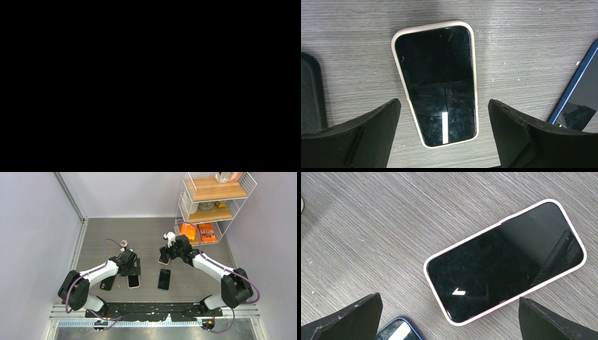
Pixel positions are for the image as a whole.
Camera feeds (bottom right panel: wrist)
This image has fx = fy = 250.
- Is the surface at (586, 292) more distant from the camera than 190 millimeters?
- Yes.
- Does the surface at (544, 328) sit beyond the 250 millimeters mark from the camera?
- No.
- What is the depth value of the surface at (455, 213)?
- It's 263 millimeters away.
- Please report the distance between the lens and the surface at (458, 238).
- 260 millimeters from the camera.
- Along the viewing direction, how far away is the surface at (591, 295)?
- Depth: 244 millimeters.
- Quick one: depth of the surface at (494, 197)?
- Somewhere near 262 millimeters.
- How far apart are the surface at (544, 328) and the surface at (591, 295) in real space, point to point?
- I'd say 173 millimeters.
